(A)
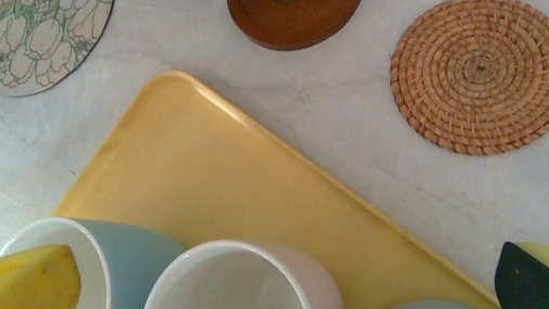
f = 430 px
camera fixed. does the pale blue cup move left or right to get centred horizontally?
right

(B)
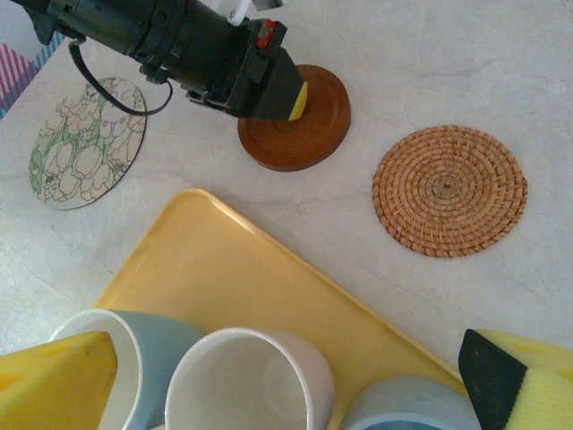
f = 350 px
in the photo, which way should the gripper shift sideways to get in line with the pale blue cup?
left

